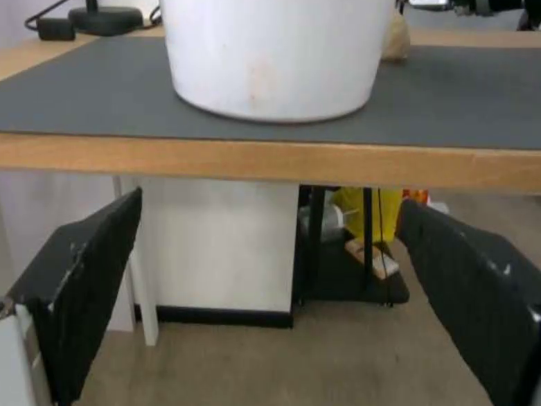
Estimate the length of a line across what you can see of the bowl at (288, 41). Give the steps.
True size ~ 18.5 cm
Edge pixels: (165, 41), (384, 41)
Apparent size = 384 - 165 = 219 px
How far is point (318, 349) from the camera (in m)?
1.156
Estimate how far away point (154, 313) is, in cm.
115.5
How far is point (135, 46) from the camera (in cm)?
54.0
